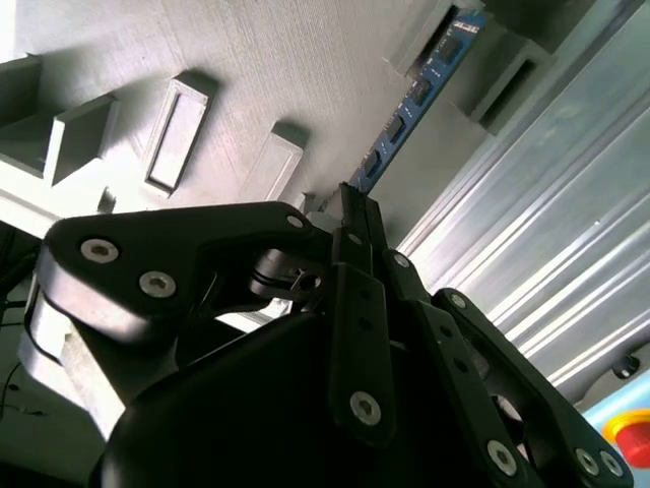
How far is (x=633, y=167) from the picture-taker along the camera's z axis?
202mm

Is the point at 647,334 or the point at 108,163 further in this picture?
the point at 647,334

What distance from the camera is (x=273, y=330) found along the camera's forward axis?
3.24 inches

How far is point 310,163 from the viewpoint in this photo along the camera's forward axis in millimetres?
200

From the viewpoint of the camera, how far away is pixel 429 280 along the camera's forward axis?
0.24m

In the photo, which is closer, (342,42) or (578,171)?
(342,42)

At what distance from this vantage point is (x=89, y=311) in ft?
0.23

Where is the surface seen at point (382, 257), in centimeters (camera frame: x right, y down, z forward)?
(1.9, 0.5, 13.0)

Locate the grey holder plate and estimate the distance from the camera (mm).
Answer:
(255, 61), 176 mm

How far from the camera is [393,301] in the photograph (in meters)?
0.11

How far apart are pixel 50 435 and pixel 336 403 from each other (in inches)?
82.65

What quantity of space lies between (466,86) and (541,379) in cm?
12.7

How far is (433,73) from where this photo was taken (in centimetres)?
15.1

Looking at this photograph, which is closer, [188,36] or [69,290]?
[69,290]

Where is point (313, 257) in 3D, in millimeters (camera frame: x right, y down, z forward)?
(-3, 5, 117)

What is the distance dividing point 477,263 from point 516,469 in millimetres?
182

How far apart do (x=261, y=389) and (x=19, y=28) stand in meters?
0.20

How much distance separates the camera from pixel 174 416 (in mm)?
58
